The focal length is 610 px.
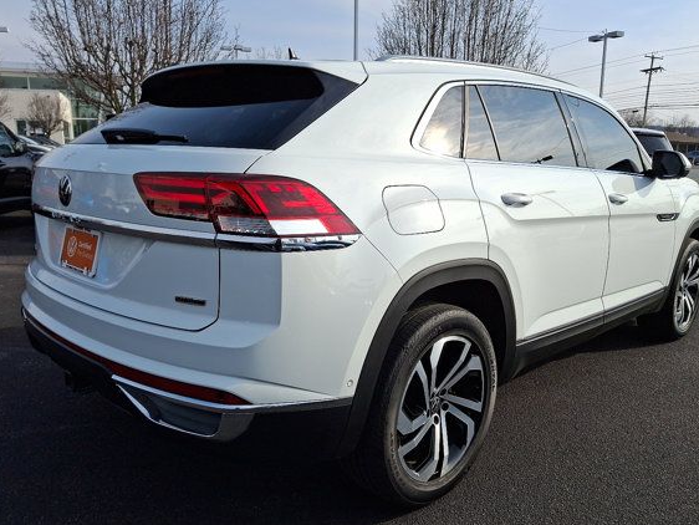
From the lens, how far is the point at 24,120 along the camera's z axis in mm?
53885

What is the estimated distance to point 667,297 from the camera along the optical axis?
4.36 metres

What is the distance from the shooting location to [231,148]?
205 centimetres

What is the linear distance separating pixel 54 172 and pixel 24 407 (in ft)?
4.89

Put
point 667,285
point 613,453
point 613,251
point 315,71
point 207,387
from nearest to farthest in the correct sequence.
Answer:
point 207,387 → point 315,71 → point 613,453 → point 613,251 → point 667,285

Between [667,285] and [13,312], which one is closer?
[667,285]

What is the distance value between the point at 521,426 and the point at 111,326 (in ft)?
7.05

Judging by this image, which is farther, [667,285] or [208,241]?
[667,285]

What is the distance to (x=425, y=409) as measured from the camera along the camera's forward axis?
2431mm

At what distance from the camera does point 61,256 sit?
8.32 feet

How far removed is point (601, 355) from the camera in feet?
14.3

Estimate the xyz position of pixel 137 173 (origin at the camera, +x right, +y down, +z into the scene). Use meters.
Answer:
(-0.72, -0.30, 2.09)

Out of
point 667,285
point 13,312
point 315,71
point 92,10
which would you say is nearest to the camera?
point 315,71

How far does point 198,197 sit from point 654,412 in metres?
2.84

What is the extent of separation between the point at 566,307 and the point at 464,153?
110cm

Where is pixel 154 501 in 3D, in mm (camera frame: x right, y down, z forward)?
(-799, 983, 2480)

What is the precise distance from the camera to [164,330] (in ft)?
6.55

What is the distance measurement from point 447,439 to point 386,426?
1.62 feet

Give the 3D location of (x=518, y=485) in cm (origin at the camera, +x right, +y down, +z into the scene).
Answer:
(74, 98, 264)

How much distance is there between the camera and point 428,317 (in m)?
2.32

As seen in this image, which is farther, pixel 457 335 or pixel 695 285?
pixel 695 285

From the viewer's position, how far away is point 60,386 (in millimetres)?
3577

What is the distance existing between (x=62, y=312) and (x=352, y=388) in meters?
1.21
